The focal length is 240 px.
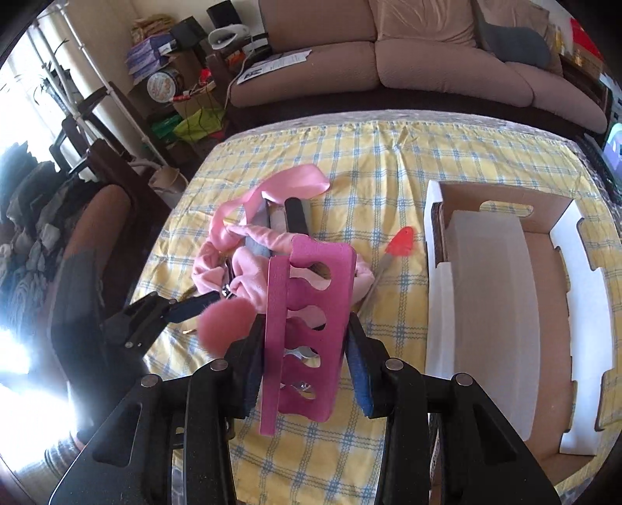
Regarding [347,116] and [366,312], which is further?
[347,116]

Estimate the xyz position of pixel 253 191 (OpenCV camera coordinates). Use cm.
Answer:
(-5.9, -7.5, 26.0)

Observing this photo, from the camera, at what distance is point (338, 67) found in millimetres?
647

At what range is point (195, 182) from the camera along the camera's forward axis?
393 millimetres

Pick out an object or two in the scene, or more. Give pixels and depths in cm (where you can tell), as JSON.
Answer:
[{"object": "pink foam toe separator", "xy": [307, 311]}, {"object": "open cardboard box", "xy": [544, 272]}, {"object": "bench", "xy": [389, 155], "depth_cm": 28.0}]

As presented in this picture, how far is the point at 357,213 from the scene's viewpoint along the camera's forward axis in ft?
0.816

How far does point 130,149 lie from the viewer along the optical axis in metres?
1.070

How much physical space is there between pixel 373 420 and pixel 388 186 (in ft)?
0.789

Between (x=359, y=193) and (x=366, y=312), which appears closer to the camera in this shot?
(x=366, y=312)

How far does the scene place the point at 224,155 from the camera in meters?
0.413

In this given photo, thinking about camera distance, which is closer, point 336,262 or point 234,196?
point 336,262

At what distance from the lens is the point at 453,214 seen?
173mm

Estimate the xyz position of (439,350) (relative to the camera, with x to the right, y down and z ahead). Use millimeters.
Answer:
(81, 55, 120)

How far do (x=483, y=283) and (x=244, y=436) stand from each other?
23.2 cm

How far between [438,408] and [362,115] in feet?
1.427

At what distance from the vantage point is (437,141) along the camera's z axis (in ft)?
0.904

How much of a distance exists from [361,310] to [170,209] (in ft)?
3.000

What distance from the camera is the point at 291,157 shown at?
0.343 metres
